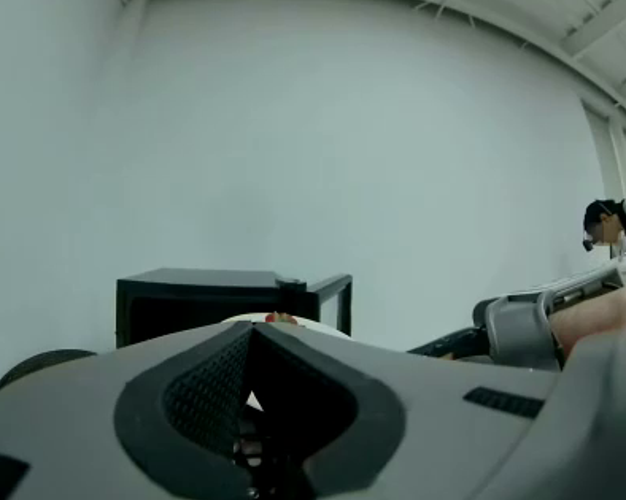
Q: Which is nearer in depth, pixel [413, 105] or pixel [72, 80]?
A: pixel [72, 80]
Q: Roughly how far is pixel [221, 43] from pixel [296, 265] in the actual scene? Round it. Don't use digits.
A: one hundred twenty-two centimetres
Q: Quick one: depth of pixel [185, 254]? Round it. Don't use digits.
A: ninety-three centimetres
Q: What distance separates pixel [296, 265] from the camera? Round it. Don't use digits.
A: one hundred four centimetres
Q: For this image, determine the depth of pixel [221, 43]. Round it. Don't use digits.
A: ninety-one centimetres
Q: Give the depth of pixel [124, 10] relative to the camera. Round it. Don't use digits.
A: seventy centimetres
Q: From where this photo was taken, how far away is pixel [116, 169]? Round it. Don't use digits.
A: eighty-two centimetres
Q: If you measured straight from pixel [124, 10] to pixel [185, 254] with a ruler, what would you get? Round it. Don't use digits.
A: one hundred sixty centimetres
